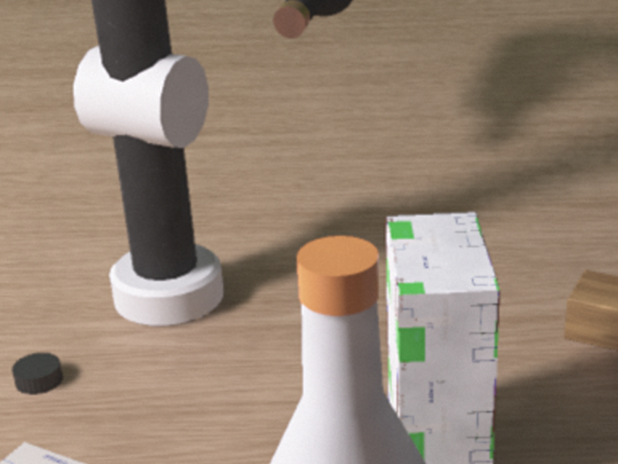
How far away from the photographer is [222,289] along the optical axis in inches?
38.01

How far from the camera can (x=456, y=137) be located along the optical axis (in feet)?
4.128

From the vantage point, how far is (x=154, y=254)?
0.923m

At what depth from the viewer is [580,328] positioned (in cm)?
87.6

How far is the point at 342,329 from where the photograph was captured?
41.0cm

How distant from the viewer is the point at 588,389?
82.8 centimetres

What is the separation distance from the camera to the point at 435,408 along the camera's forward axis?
2.253 ft

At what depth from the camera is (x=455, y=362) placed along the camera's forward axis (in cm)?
67.0

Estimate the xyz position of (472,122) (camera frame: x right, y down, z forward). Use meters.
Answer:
(0.190, -0.127, 1.293)

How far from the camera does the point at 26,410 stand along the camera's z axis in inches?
33.22
